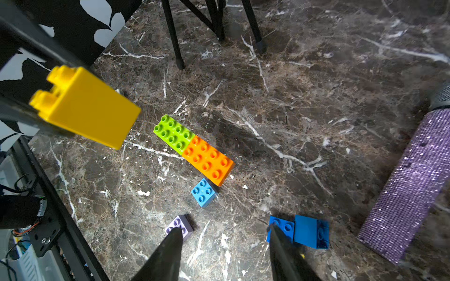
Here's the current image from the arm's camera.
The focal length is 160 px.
To pass between the large yellow plastic brick at (85, 107) and the lime-and-orange brick bar without going around either, which side of the lime-and-orange brick bar should the fingers skim past, right or left?
(1) left (2) right
=> (1)
To slip past the large yellow plastic brick at (85, 107) without contact, should the gripper travel along the left or right part of the frame?
(1) right (2) left
=> (1)
